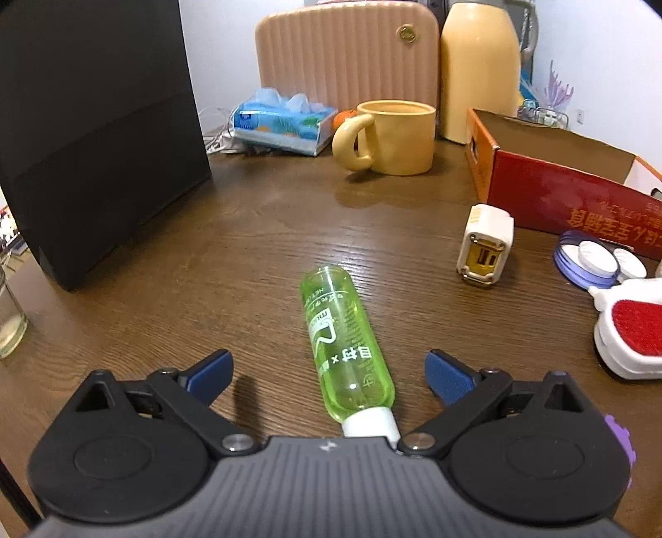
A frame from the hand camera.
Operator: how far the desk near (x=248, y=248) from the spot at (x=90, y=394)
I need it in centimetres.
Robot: Somewhere around 19.3 centimetres.
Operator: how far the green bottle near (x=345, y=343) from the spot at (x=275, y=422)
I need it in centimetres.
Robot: Somewhere around 5.4 centimetres.
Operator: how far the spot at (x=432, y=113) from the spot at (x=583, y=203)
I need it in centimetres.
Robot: Somewhere around 19.4 centimetres.
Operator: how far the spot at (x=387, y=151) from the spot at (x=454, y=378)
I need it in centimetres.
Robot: Somewhere around 28.3 centimetres.
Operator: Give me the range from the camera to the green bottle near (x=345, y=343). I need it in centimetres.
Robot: Maybe 13.8 centimetres.
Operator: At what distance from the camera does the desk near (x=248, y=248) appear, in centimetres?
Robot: That's 25.2 centimetres.
